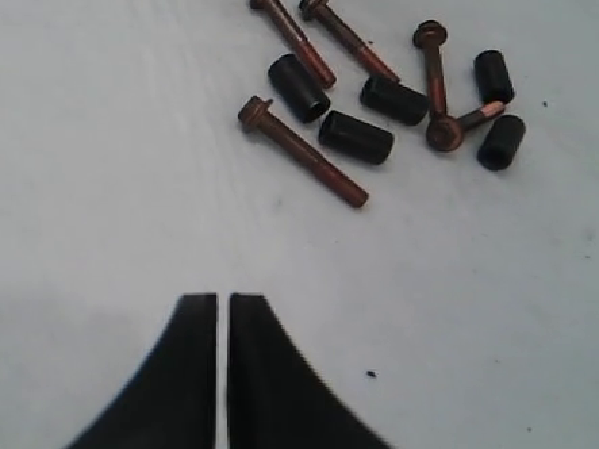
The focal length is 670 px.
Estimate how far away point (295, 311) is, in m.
0.29
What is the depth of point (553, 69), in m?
0.48
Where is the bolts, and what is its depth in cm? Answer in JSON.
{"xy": [304, 153], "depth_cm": 33.7}
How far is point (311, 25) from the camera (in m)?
0.42
